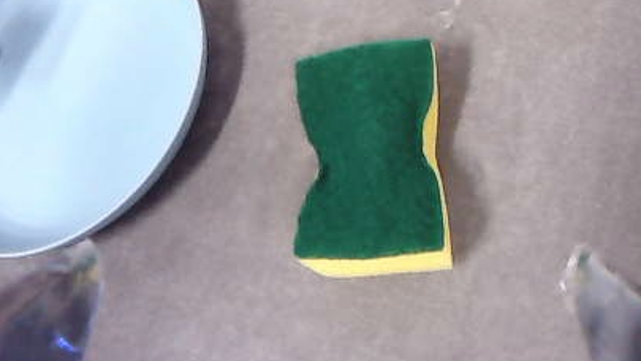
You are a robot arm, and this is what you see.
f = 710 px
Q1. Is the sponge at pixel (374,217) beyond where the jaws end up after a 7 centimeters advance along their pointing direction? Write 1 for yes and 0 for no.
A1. 1

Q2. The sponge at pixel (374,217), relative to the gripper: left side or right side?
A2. Right.

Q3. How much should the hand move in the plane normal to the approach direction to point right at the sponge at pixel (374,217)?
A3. Right by 1.5 centimeters, then down by 7.1 centimeters.

